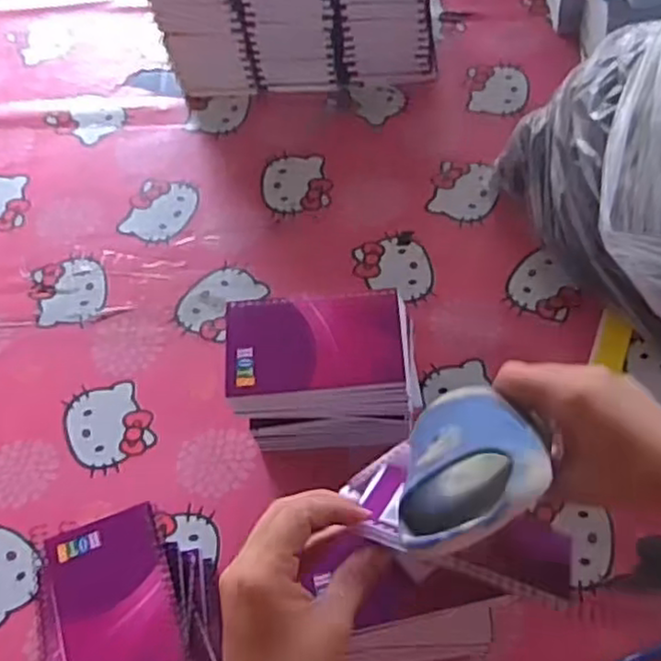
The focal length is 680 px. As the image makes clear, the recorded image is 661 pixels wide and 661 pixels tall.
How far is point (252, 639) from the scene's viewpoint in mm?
324

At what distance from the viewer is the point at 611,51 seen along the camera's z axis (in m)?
0.621

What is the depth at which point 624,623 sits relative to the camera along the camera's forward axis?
0.477 m

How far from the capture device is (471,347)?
615 millimetres

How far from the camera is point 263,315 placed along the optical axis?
0.517 meters

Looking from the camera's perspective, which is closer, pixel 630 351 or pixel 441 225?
pixel 630 351

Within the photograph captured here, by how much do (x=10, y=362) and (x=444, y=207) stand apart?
448 millimetres

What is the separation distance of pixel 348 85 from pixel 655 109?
385 millimetres

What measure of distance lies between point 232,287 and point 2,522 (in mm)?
287

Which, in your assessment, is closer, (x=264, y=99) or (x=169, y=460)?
(x=169, y=460)

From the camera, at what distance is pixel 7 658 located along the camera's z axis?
0.530 metres

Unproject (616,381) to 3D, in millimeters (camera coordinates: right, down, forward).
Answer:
(153, 27, 350)

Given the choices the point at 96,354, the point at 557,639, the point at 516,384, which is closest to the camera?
the point at 516,384

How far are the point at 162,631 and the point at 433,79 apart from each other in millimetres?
646

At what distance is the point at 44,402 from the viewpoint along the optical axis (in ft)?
2.115

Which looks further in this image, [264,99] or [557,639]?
[264,99]

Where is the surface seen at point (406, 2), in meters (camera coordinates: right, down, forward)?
(0.081, -0.338, 0.733)

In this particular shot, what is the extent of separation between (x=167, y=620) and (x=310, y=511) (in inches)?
7.49

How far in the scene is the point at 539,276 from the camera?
0.649 meters

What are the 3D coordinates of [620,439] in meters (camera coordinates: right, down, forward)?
(0.147, 0.055, 0.329)

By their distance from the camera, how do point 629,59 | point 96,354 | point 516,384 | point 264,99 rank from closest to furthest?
1. point 516,384
2. point 629,59
3. point 96,354
4. point 264,99

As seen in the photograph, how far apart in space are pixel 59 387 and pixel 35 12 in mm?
579

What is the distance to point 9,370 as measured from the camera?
2.212 feet
